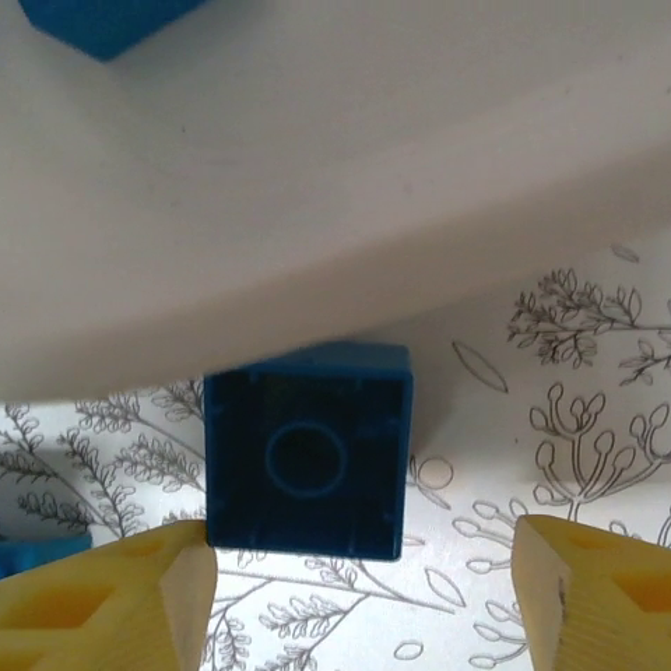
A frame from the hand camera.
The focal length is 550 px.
In the wrist camera image, what side-to-side and up-down translation aligns the tool tip with the upturned blue brick located at (306, 450)? Use centimeters.
Shift it 1.0 cm to the left and 1.7 cm up.
